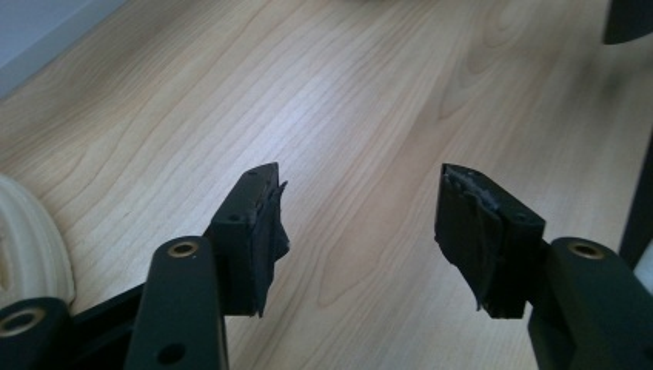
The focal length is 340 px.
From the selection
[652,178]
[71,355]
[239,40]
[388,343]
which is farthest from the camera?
[652,178]

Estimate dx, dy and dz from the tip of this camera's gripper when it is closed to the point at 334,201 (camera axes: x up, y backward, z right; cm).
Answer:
(-0.6, -5.8, -0.6)

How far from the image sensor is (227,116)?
17.5 cm

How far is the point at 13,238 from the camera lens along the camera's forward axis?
5.41 inches

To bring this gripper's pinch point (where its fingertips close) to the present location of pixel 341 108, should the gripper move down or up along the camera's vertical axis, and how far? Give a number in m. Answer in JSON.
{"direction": "up", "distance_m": 0.045}

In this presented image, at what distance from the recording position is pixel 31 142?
15.2 cm

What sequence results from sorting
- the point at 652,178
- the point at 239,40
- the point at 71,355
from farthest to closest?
the point at 652,178 → the point at 239,40 → the point at 71,355

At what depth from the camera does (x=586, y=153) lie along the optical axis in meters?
0.214

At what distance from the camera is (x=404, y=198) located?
0.585 feet

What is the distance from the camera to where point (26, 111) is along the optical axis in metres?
0.156

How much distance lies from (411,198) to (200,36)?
0.149m

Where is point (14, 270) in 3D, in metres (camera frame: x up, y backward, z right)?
(-0.034, -0.133, -0.125)

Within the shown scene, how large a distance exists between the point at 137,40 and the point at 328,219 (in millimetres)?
142

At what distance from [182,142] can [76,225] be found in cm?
5.8

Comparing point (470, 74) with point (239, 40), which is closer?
point (239, 40)

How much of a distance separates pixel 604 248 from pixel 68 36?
0.233 m

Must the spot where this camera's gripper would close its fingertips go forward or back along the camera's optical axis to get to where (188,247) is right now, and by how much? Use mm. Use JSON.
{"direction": "back", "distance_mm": 40}

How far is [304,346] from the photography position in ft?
0.475

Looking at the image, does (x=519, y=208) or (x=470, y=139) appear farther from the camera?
(x=470, y=139)

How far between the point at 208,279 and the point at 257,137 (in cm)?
12.0

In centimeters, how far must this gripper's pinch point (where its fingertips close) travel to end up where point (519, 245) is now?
5.2

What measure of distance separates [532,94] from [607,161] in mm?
64

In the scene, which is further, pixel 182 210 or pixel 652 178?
pixel 652 178

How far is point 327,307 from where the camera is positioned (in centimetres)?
15.2

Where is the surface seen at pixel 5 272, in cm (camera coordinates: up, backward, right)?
(-3.5, -13.3, -12.8)

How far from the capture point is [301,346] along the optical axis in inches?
5.69

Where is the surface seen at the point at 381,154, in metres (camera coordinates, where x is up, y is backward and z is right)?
(0.017, -0.184, 0.030)
